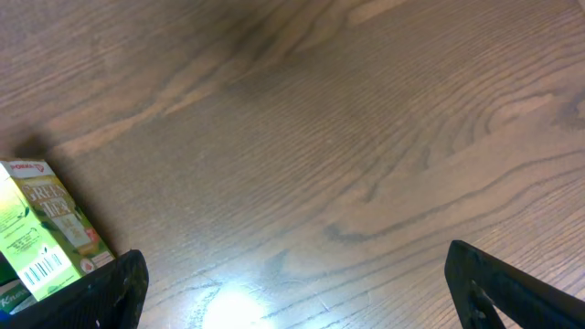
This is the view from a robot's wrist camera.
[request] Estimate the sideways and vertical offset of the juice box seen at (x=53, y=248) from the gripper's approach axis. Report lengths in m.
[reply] Go 0.190 metres to the left and 0.089 metres down.
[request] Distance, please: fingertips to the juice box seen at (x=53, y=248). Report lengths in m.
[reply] The gap is 0.238 metres.
